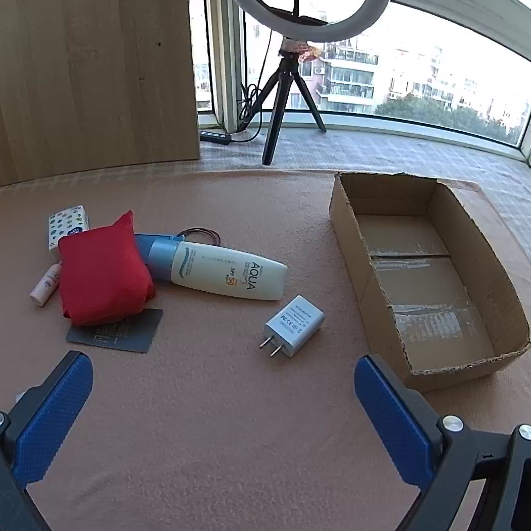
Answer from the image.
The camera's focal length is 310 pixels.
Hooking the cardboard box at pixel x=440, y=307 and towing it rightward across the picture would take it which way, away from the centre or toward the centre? away from the centre
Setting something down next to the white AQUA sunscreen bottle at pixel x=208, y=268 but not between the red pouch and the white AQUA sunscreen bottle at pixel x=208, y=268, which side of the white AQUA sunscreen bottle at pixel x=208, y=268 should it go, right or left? right
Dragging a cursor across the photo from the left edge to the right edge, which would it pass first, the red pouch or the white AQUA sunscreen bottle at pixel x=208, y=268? the red pouch
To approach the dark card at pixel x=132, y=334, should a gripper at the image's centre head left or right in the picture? left
